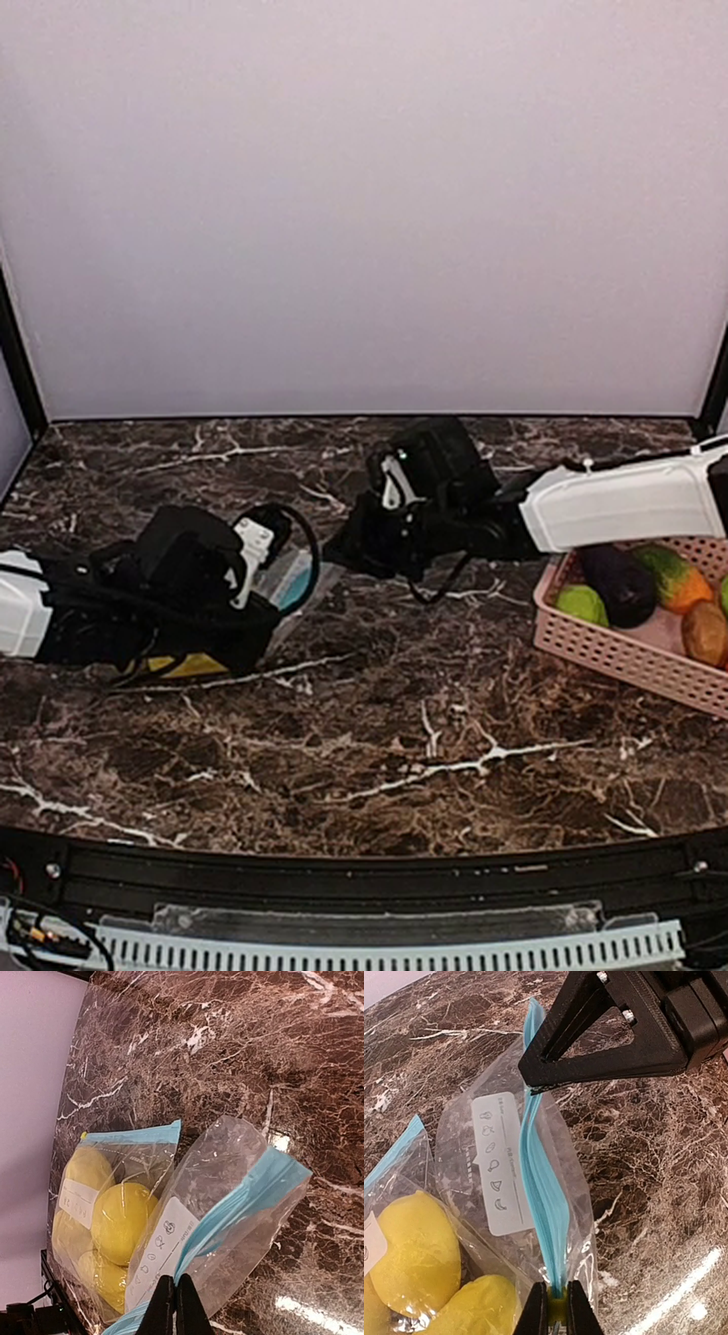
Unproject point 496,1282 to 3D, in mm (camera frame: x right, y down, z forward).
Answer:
(-30, 76, 138)

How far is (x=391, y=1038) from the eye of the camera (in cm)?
28.3

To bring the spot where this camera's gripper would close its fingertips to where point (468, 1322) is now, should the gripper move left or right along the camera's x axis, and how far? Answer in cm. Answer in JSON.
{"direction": "left", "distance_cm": 4.8}

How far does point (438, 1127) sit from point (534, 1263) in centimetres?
14.6

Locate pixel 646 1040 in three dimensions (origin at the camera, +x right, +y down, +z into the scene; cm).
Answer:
(3.7, -4.1, 8.5)

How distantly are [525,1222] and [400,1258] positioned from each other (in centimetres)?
7.5

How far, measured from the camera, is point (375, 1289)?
115 millimetres

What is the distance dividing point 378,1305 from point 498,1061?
0.235 meters

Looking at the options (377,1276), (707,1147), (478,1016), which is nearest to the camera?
(377,1276)

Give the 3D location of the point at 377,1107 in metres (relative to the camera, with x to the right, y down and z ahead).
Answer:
(-0.183, -0.050, 0.239)

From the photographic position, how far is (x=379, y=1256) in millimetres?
119

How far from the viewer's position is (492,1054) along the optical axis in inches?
10.17

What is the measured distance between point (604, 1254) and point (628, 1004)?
164 millimetres

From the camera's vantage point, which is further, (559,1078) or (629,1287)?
(629,1287)

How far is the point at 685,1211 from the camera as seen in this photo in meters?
0.191

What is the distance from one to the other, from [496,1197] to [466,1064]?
0.587 ft

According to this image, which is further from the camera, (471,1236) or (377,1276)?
(471,1236)

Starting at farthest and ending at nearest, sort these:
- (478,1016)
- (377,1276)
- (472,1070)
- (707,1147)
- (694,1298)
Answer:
(478,1016)
(472,1070)
(707,1147)
(694,1298)
(377,1276)

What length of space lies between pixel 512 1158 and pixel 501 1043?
7.02 inches

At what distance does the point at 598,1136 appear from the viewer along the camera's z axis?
0.219 meters

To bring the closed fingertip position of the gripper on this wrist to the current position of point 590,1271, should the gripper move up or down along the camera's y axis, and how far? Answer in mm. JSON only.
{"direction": "down", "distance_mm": 33}

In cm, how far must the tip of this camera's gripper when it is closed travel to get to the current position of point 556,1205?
3.5

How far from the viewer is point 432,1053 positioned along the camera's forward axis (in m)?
0.265

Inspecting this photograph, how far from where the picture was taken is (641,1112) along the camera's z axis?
227 mm

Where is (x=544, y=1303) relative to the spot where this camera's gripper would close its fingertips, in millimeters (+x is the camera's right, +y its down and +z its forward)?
(-5, -5, -16)

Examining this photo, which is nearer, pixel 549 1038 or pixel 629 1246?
pixel 549 1038

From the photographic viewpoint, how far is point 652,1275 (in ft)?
0.567
